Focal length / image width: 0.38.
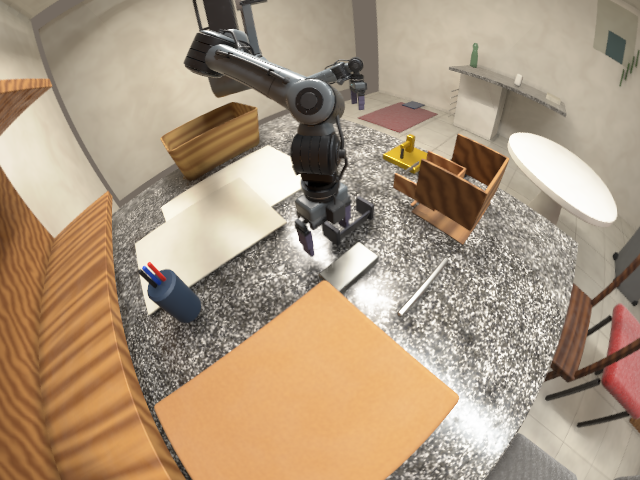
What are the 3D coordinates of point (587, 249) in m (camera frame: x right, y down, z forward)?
(2.505, 0.089, 1.268)

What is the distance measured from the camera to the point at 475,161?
554 mm

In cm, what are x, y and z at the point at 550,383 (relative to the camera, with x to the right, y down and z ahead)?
(136.5, 85.0, 78.1)

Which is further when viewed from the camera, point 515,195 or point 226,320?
point 515,195

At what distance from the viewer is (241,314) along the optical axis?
461 mm

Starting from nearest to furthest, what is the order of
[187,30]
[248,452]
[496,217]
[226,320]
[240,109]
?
[248,452] < [226,320] < [496,217] < [240,109] < [187,30]

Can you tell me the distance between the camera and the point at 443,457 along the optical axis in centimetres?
24.3

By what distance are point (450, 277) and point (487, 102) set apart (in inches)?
120.68

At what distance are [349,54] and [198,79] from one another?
283.0cm

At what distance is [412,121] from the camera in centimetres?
283.8

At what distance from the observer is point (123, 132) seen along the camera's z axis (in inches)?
83.10

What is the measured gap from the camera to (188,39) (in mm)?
1962

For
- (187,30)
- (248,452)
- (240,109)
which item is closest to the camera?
(248,452)

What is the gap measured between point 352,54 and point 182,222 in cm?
471.4

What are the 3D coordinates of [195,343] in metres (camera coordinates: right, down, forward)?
(-0.256, 0.213, 0.422)

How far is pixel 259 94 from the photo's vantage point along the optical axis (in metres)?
3.127

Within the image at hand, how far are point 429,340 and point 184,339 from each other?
48.9 cm

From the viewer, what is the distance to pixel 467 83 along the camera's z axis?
2220mm

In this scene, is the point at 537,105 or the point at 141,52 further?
the point at 537,105

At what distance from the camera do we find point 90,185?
1.460 metres

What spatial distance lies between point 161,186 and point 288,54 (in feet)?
11.152

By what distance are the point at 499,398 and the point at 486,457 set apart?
11.3cm

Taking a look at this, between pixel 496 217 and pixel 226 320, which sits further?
pixel 496 217
